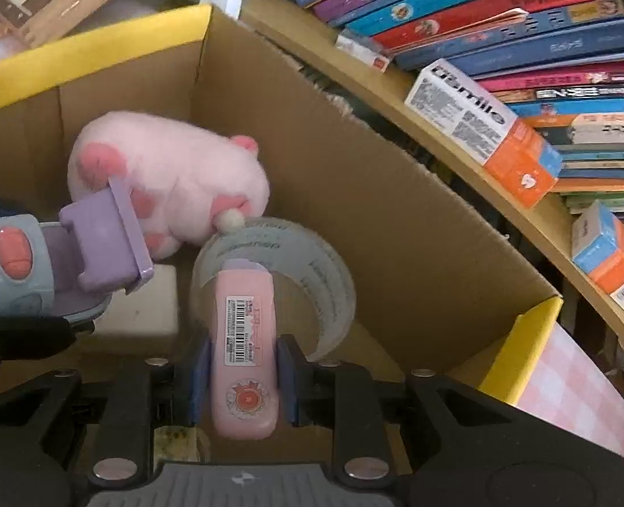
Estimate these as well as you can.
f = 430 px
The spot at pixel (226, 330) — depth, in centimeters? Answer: 14.7 centimeters
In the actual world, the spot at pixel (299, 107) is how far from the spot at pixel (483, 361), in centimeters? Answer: 15.2 centimeters
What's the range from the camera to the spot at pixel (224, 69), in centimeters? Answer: 22.9 centimeters
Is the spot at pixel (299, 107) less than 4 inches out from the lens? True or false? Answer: False
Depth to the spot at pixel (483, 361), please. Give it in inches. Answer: 7.2 inches
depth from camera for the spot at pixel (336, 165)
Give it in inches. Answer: 8.3 inches
